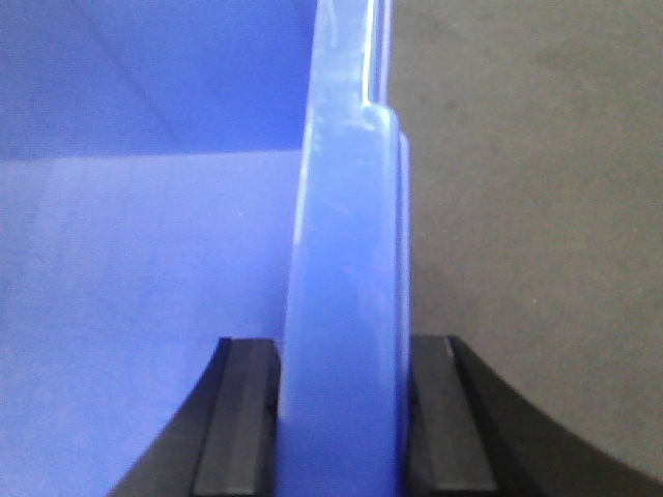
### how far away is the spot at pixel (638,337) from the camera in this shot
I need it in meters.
0.378 m.

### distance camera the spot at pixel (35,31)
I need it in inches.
9.5 in.

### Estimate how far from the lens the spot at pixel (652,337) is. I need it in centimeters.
37.6 cm.

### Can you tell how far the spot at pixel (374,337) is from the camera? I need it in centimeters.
9.5 cm.

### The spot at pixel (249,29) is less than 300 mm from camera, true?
Yes.

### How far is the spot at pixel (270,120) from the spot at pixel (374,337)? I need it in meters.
0.230 m.

